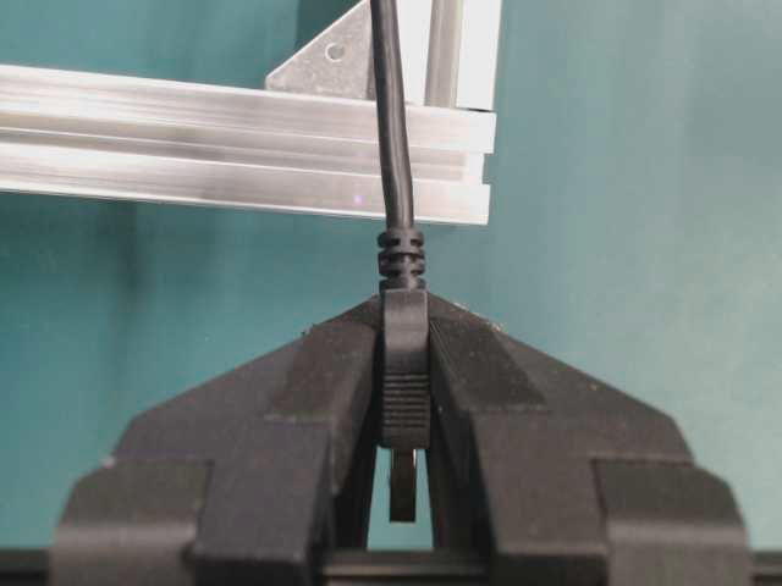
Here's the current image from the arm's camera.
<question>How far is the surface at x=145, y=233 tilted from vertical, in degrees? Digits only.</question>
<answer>90</answer>
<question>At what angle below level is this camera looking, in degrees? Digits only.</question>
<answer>80</answer>
